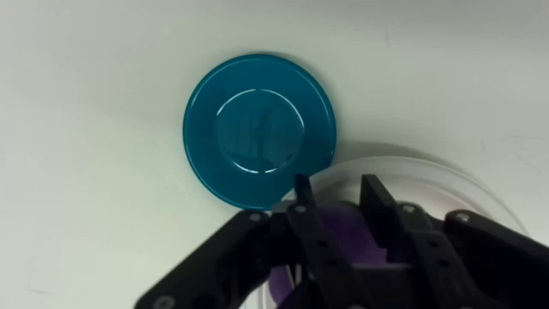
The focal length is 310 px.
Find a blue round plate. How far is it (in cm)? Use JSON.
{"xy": [260, 121], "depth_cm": 20.5}
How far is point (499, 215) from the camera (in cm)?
18.9
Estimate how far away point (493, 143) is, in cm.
19.3
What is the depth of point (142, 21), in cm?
21.4
